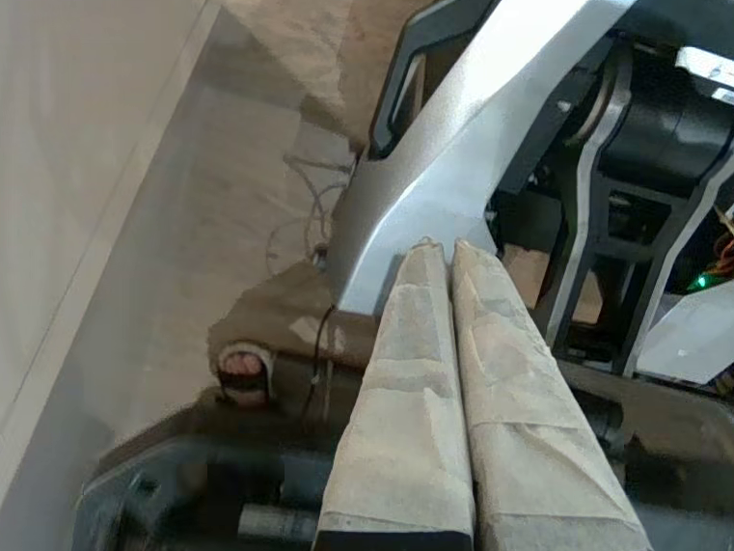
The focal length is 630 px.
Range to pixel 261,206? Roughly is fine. about 1.12 meters
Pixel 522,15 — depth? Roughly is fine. about 0.53 meters
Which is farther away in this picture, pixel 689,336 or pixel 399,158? pixel 689,336
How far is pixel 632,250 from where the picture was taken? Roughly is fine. about 0.69 meters
